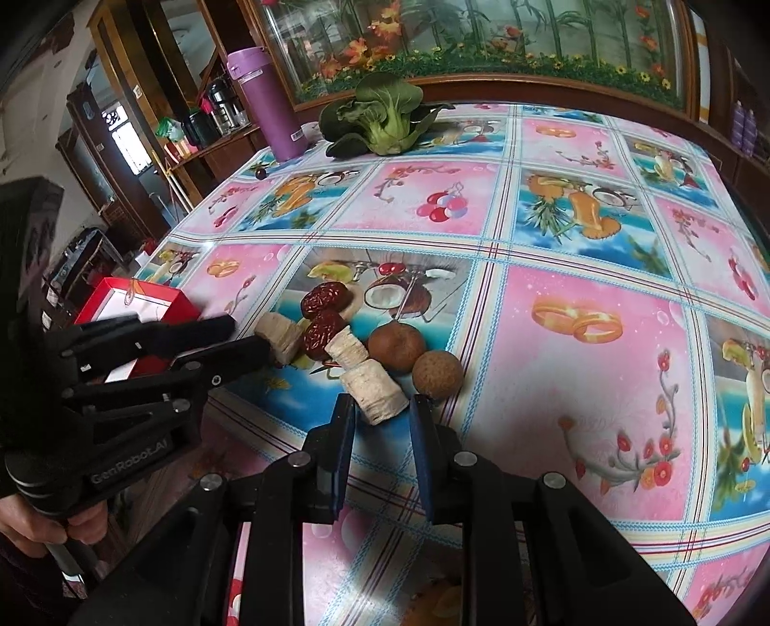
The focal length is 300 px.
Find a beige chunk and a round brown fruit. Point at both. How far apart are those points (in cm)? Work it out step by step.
Beige chunk: at (380, 398), depth ~ 11.7 cm
Round brown fruit: at (437, 374), depth ~ 12.2 cm
Gap across the image ~ 2.5 cm
Depth gap = 12.2 - 11.7 = 0.5 cm
Distance = sqrt(gap across the image**2 + depth gap**2) = sqrt(2.5**2 + 0.5**2) = 2.5 cm
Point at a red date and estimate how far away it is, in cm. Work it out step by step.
Location: (332, 294)
Opposite edges: (300, 306), (349, 291)
Apparent span = sqrt((349 - 300)**2 + (306 - 291)**2) = 51 px
True span ~ 3.1 cm
Distance from the camera = focal length * true span / apparent span = 300 * 3.1 / 51 = 18.2 cm
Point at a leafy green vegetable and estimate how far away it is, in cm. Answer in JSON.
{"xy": [386, 116], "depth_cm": 27.0}
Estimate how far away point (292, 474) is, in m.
0.072
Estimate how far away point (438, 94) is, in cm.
85.8
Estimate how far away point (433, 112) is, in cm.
29.1
